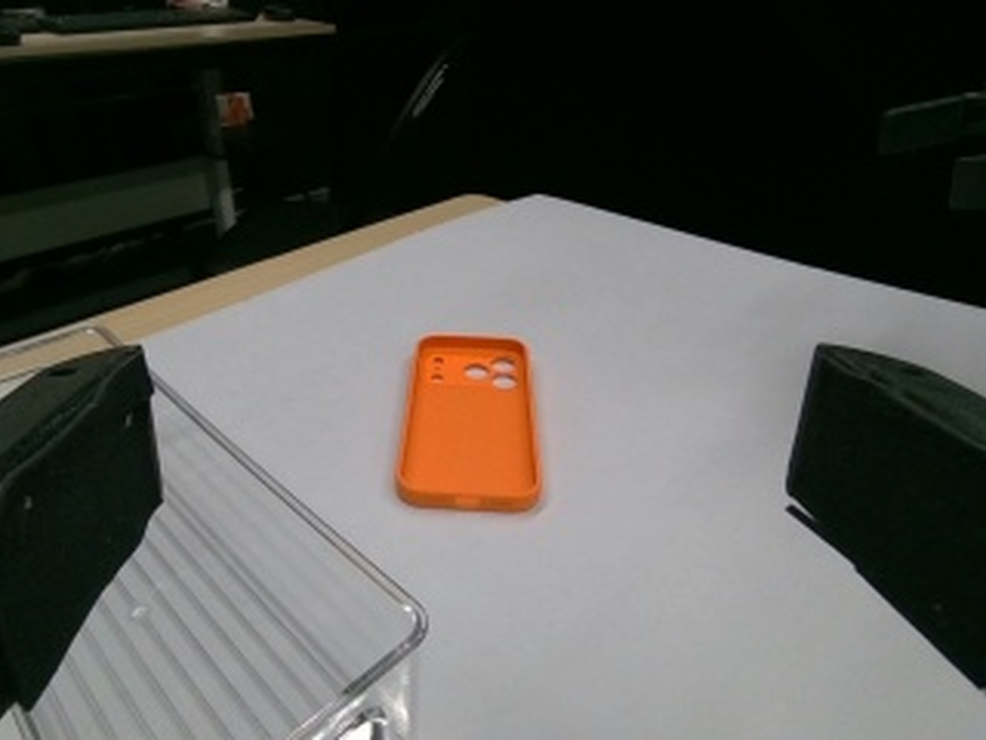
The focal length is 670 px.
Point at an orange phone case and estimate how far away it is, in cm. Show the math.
Position in the image: (472, 420)
Opposite edges: (405, 422), (534, 422)
Span in pixels = 534 − 405 = 129 px
Real span ≈ 7.7 cm
Distance = focal length × real span / span in pixels = 670 × 7.7 / 129 = 40.0 cm
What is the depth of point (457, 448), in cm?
37.8
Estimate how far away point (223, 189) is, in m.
1.858
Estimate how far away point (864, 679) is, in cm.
26.0
